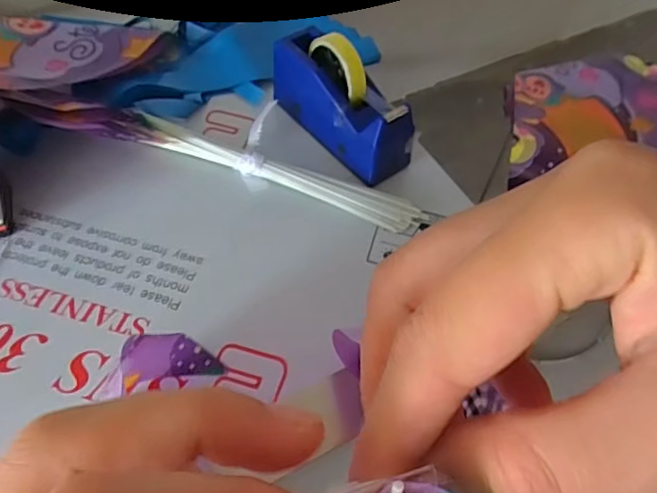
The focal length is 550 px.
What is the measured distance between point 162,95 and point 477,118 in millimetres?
1074

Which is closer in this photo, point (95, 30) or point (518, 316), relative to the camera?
point (518, 316)

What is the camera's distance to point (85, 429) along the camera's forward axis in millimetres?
98

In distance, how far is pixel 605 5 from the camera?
1.839m

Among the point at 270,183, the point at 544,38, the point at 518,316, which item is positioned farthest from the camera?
the point at 544,38

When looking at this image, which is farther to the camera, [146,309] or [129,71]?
[129,71]

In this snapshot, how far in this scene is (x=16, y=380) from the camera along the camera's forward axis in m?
0.519

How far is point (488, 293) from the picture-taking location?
101mm

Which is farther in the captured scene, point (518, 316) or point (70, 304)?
point (70, 304)

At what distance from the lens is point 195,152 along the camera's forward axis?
0.685m

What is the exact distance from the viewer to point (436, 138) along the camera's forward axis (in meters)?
1.583

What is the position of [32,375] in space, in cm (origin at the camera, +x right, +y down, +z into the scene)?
(-28.3, 12.3, 52.3)

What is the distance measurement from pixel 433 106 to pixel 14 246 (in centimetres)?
123.9

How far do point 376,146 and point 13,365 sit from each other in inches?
17.17

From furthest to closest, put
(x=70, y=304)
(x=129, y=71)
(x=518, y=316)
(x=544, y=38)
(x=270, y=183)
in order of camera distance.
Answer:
(x=544, y=38), (x=129, y=71), (x=270, y=183), (x=70, y=304), (x=518, y=316)

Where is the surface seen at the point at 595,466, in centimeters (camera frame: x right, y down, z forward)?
(4.6, 3.8, 9.4)

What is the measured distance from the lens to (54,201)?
72.2cm

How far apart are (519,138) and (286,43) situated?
0.352 metres

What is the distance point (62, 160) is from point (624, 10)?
194.7cm

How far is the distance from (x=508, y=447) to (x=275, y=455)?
43 millimetres

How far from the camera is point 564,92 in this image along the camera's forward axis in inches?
34.35

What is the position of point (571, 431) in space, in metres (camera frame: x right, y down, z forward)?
(0.043, 0.033, 0.097)

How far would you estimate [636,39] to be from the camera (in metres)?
1.939
